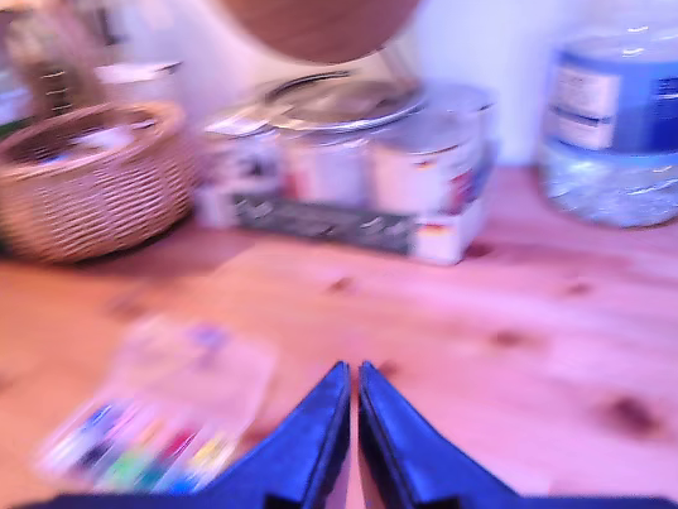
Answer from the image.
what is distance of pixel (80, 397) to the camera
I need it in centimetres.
45.7 cm.

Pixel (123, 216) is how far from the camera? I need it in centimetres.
60.1 cm.

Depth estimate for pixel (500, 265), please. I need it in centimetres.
55.0 cm.

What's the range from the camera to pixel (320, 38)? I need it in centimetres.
56.3 cm.

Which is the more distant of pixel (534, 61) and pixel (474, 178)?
Pixel (534, 61).

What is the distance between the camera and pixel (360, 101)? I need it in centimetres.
61.7 cm.

